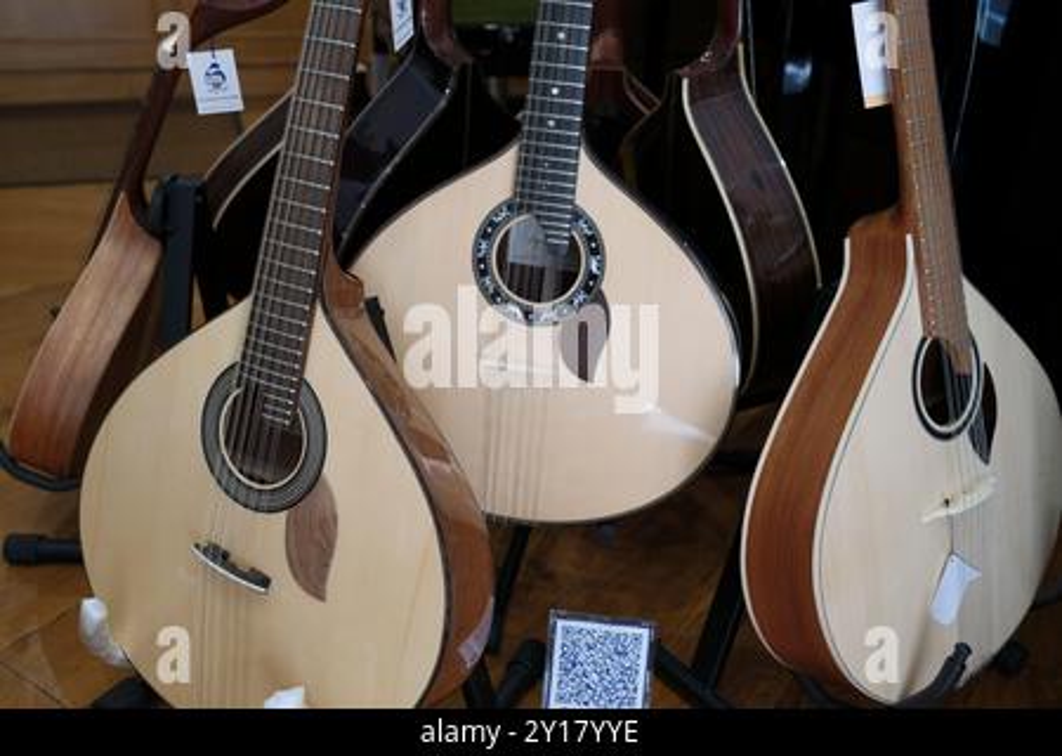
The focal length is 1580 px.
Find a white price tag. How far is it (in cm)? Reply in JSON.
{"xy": [215, 81], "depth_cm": 176.6}
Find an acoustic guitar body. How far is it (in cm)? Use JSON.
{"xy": [307, 551], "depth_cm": 147.0}
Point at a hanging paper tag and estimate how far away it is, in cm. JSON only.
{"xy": [952, 589], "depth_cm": 155.9}
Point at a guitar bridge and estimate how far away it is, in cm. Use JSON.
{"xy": [232, 568], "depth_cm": 150.0}
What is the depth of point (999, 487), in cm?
161.4
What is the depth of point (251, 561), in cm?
150.1
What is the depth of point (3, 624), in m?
1.84
